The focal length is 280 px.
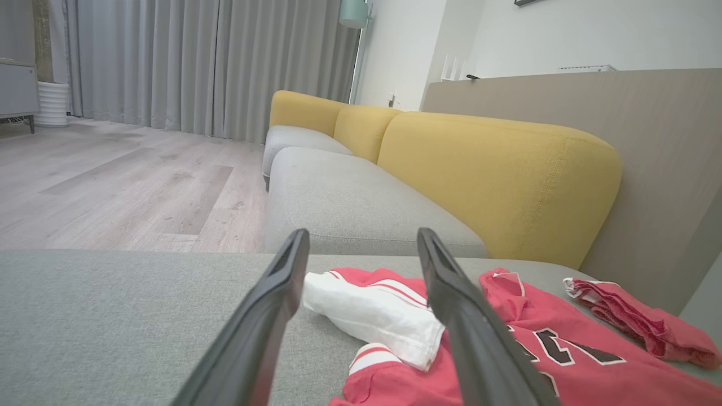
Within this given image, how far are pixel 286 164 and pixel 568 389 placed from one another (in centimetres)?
106.6

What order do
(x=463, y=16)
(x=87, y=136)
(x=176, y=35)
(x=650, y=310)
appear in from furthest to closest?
1. (x=176, y=35)
2. (x=87, y=136)
3. (x=463, y=16)
4. (x=650, y=310)

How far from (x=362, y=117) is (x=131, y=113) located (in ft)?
8.687

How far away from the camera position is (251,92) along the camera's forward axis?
10.233 feet

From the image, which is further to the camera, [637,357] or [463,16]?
[463,16]

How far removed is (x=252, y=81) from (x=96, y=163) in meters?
1.957

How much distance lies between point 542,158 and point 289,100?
238.3 centimetres

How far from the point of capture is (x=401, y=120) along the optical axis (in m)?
1.463

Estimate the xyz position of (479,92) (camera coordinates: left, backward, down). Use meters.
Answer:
(-0.589, -1.356, -0.614)

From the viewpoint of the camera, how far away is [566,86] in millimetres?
953

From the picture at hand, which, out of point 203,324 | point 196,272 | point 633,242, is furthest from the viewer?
point 633,242

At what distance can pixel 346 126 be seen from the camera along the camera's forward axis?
89.96 inches

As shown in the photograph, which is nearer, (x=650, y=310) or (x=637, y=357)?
(x=637, y=357)

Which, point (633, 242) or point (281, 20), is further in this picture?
point (281, 20)

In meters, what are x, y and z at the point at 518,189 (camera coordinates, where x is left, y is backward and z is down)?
(-0.425, -0.740, -0.071)

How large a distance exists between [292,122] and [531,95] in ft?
6.842

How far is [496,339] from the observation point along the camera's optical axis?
6.5 centimetres

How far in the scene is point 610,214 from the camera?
782 mm

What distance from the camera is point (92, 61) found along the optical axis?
101.10 inches

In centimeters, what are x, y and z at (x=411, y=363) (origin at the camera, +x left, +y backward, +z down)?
(-3.8, -20.8, 11.3)

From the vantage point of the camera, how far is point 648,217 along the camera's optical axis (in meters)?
0.703

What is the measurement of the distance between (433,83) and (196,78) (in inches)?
102.29

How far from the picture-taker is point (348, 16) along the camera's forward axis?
2.676 m
